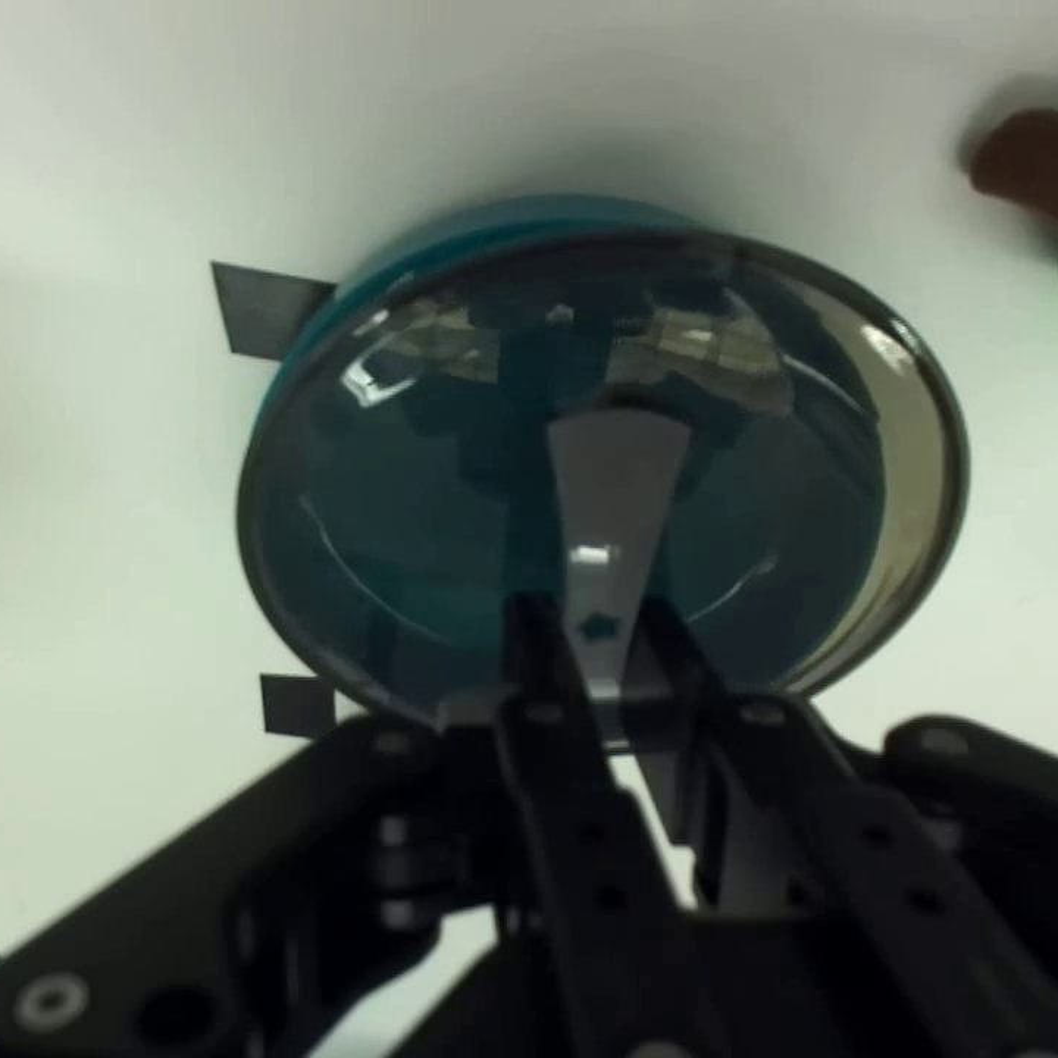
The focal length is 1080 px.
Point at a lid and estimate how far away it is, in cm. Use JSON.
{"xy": [448, 465], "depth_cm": 17.8}
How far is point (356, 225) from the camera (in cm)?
19.9
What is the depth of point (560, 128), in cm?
18.6
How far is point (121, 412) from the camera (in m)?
0.23
